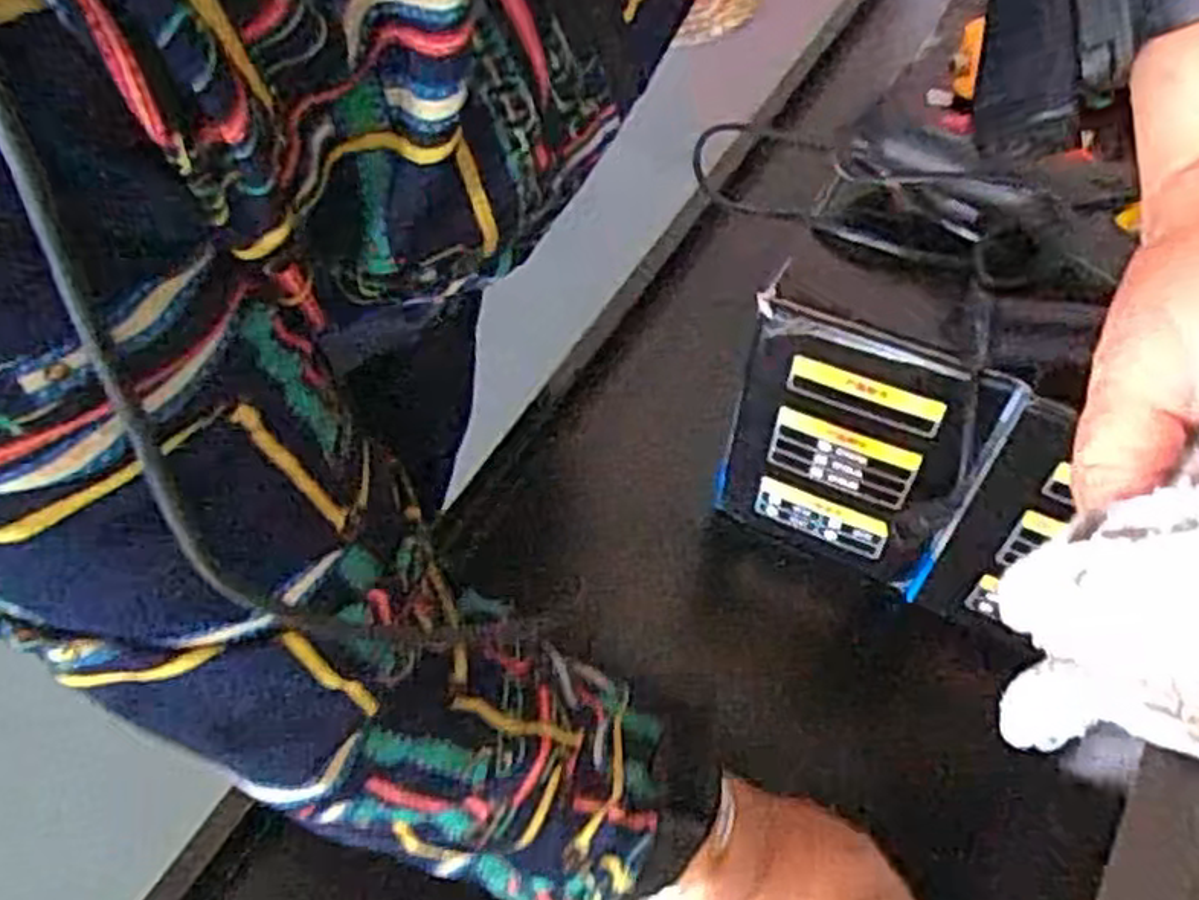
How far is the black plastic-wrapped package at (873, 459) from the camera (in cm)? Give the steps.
Edges: (756, 306), (1019, 420)
Real span ≈ 14.9 cm
Span in the image = sqrt((1019 - 756)^2 + (420 - 306)^2) = 287 px
Focal length ≈ 1000 px
Depth = focal length * real span / span in the image = 1000 * 14.9 / 287 = 51.9 cm
